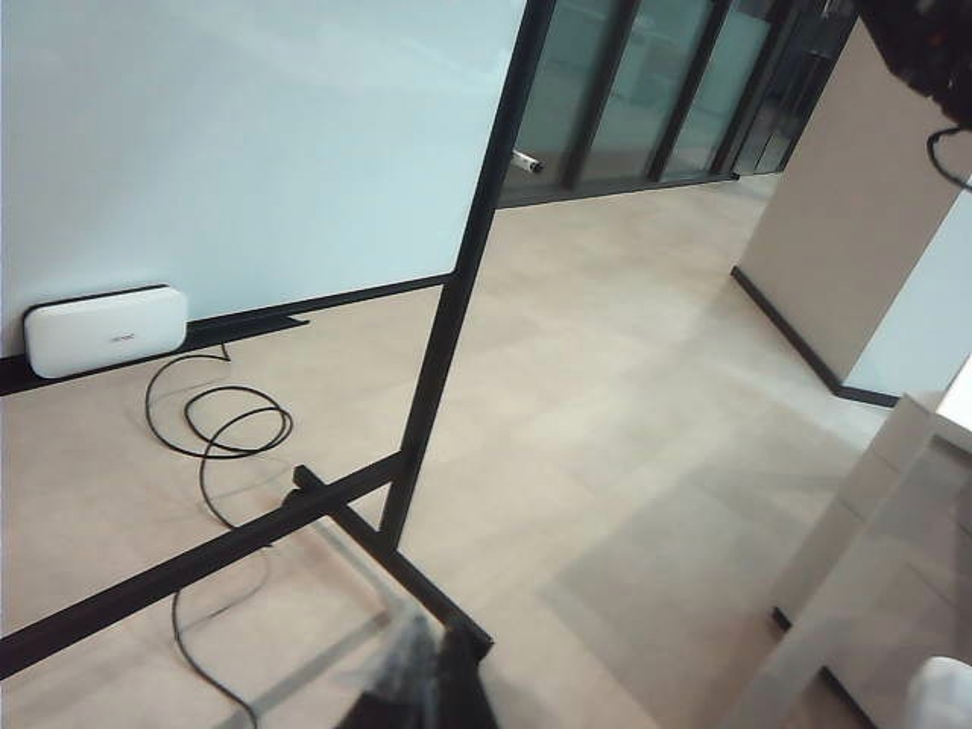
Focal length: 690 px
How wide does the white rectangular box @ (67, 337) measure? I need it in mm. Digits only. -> 60
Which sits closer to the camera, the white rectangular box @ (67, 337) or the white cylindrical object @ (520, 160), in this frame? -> white rectangular box
